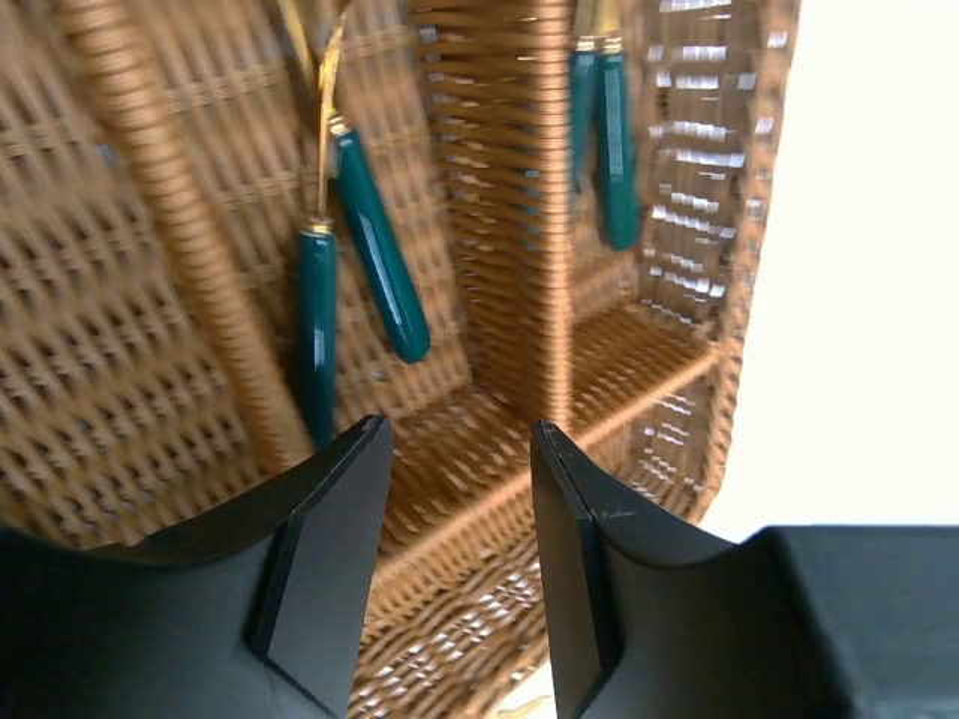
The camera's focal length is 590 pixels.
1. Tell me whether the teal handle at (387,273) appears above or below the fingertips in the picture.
above
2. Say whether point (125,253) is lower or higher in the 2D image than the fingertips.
higher
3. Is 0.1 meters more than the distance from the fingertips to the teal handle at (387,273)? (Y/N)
Y
